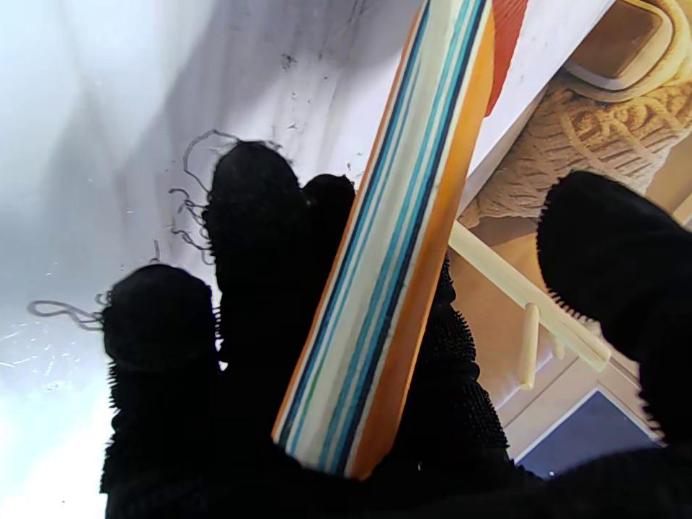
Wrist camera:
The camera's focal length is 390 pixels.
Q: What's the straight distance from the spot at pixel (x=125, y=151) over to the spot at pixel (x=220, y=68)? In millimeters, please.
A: 42 millimeters
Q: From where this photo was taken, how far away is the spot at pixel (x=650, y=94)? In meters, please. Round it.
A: 0.43 meters
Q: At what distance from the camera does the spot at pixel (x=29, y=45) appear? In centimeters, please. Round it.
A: 10 centimeters
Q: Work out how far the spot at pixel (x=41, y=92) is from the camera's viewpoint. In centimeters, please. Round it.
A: 11 centimeters
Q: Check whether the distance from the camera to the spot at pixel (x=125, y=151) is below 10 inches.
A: yes
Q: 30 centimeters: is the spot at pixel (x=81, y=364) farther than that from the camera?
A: no
